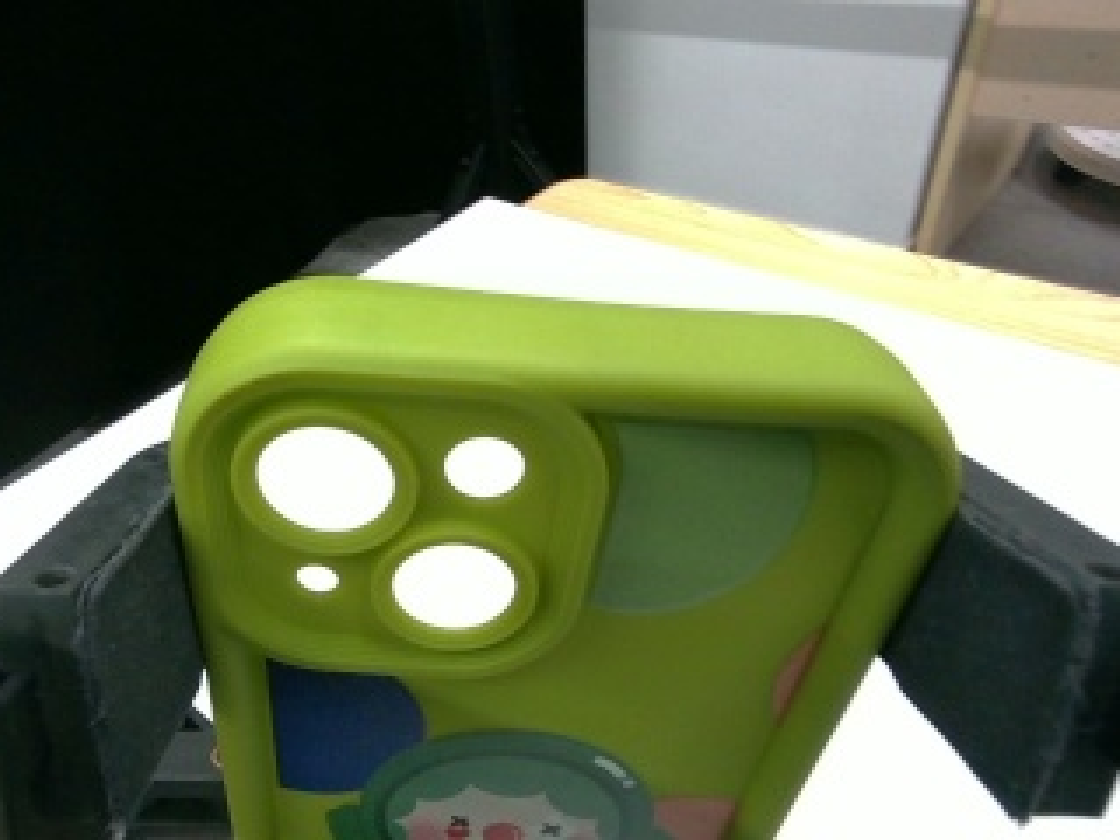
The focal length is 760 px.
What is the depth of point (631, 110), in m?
1.642
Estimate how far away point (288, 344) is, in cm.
6.7
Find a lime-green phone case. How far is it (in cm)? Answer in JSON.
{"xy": [565, 516], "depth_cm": 7.4}
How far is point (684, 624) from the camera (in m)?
0.081
